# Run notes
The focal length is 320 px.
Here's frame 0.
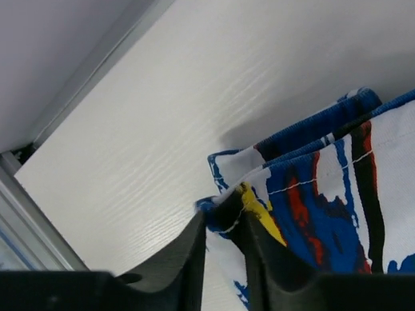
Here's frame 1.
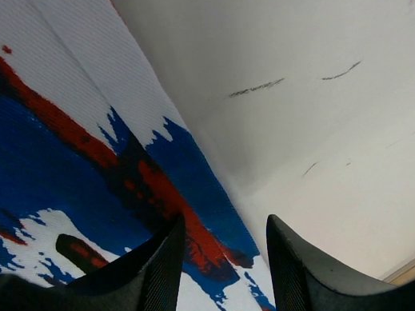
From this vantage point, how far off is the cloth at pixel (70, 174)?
About 10.9 cm
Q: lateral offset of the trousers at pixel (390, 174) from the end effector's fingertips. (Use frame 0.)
Right 8.0 cm
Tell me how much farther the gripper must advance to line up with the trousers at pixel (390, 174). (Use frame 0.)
About 1.7 cm
